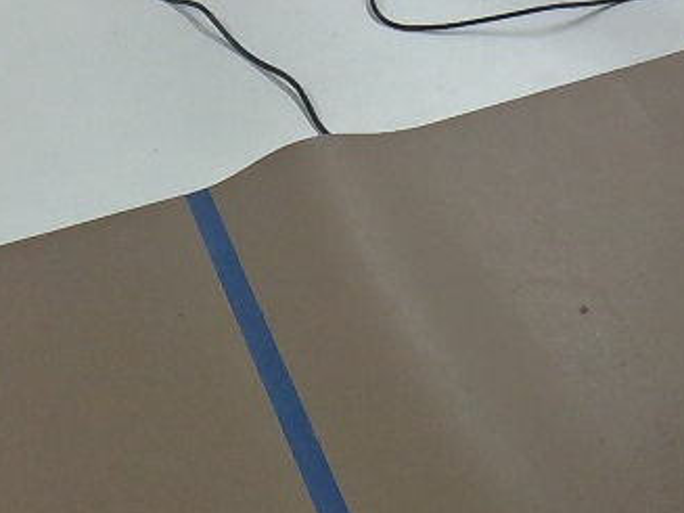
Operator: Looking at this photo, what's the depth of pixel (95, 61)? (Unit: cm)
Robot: 63.0 cm
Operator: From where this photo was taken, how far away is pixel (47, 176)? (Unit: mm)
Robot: 566 mm
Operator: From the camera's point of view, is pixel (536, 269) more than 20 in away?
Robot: no
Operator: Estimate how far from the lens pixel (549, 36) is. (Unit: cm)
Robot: 64.5 cm
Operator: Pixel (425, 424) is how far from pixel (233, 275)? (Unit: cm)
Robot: 9.9 cm
